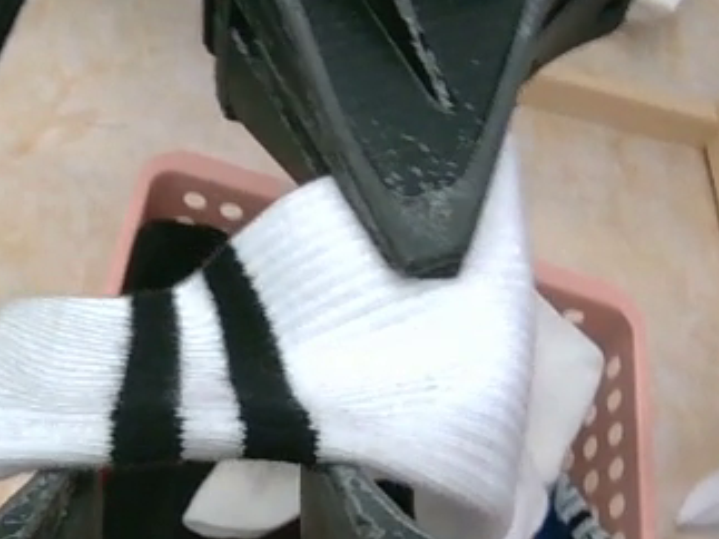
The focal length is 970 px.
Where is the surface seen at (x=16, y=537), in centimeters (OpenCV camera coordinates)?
(-3.6, 2.8, 9.7)

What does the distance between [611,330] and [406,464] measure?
0.896 ft

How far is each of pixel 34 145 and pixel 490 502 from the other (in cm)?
34.8

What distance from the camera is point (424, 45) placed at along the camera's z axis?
0.184 m

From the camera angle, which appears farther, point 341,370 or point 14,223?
point 14,223

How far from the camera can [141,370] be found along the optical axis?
14.2 cm

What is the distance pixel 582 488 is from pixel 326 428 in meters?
0.273

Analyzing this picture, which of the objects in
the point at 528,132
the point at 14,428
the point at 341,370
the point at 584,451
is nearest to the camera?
the point at 14,428

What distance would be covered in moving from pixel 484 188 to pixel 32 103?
337mm

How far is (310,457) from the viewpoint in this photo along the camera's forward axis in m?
0.137

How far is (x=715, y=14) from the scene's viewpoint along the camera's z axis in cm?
68.5

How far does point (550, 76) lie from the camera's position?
561mm

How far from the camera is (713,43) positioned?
66.6cm

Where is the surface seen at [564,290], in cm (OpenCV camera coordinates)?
(8.0, 0.9, 39.7)

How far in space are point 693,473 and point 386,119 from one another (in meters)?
0.364

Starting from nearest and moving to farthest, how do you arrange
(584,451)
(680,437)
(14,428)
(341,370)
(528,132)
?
(14,428) → (341,370) → (584,451) → (680,437) → (528,132)

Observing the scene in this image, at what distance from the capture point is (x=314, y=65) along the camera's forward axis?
176 mm

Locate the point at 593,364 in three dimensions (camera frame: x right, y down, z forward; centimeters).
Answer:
(8.2, 3.4, 35.6)

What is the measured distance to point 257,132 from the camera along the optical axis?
210mm

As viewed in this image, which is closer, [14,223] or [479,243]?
[479,243]

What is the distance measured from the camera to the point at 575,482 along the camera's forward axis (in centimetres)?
39.6

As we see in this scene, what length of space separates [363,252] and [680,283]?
1.357ft

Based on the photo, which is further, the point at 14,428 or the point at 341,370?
the point at 341,370
